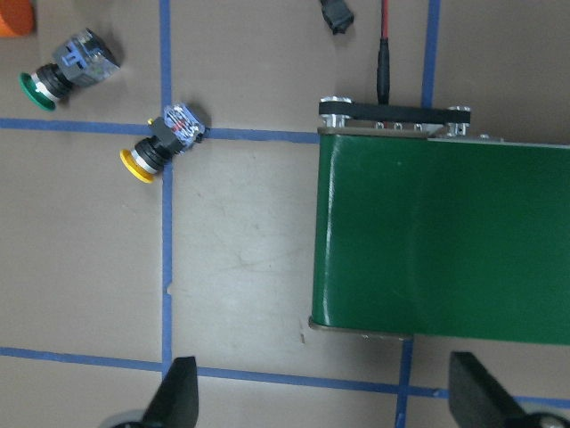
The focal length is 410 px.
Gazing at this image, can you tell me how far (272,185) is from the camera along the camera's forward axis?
391 millimetres

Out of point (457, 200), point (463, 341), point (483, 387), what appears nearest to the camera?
point (483, 387)

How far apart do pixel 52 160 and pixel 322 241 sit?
28.1cm

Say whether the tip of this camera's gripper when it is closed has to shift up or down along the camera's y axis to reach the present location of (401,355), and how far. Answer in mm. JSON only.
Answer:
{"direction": "down", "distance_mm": 79}

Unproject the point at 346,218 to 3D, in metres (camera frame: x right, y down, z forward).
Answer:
(0.046, 0.003, 0.319)

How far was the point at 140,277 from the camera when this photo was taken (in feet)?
1.359

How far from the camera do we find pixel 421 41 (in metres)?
0.363

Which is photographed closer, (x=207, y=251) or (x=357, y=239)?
(x=357, y=239)

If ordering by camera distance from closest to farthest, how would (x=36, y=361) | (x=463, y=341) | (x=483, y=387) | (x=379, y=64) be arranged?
(x=483, y=387) < (x=379, y=64) < (x=463, y=341) < (x=36, y=361)

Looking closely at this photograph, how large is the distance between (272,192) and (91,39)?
0.206 metres

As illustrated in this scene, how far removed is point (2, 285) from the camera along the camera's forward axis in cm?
42.7

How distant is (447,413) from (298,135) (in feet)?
1.014

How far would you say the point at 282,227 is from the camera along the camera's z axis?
395 mm

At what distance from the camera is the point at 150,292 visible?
41.6 cm

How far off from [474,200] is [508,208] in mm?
26

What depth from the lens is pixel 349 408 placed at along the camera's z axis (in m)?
0.416

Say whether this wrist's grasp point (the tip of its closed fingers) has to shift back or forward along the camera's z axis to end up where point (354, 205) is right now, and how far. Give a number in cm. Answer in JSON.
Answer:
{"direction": "forward", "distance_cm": 15.7}

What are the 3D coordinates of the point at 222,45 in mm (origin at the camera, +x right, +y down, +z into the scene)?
(-60, -156, 378)

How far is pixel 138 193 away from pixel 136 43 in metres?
0.141

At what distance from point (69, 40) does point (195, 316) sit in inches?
10.87

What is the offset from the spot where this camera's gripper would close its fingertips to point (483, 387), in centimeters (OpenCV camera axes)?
(4.4, -0.8, -4.1)

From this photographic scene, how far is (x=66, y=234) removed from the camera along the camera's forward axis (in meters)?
0.414

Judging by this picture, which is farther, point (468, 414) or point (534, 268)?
point (534, 268)

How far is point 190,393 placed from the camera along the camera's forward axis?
0.136 m

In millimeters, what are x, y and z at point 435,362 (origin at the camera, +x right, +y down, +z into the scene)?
(145, 143, 403)

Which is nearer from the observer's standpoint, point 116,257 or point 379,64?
point 379,64

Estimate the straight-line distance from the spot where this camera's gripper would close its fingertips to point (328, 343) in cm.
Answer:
25.9
